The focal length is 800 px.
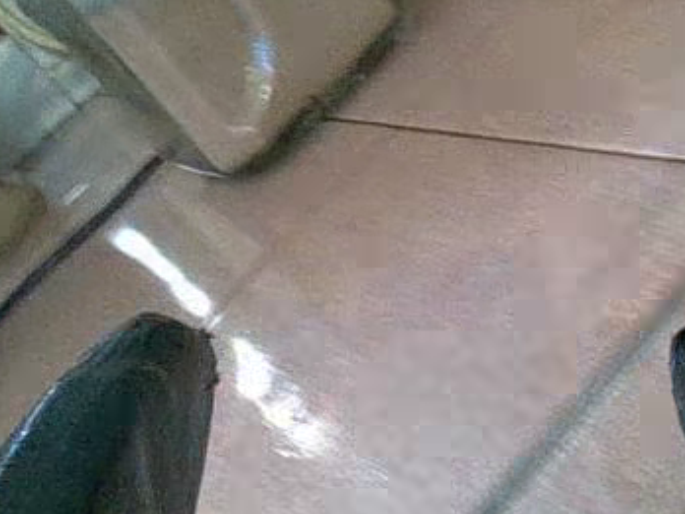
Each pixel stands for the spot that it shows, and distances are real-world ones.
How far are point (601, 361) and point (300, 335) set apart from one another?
3.86 inches

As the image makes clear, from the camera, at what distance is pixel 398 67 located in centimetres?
32.1

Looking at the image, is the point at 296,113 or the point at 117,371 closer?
the point at 117,371

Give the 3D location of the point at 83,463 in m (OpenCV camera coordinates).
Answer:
(-0.022, 0.017, 0.066)

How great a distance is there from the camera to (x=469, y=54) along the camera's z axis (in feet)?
0.956

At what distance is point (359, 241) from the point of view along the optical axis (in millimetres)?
246

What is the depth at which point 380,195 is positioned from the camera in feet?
0.848

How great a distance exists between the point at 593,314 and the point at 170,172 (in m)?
0.291

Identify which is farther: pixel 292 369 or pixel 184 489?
pixel 292 369

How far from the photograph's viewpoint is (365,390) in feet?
0.635

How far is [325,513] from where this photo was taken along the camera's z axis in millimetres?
172

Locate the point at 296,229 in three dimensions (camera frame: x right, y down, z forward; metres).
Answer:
(-0.016, -0.010, 0.280)

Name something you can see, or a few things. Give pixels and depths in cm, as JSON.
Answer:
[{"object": "thin dark rod", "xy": [599, 385], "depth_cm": 15.0}]

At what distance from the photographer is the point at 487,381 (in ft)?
0.557

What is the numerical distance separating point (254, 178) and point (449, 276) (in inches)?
5.90

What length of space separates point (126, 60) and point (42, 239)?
221 millimetres

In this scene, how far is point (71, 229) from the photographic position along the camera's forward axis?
462mm

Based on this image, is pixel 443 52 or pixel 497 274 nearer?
pixel 497 274
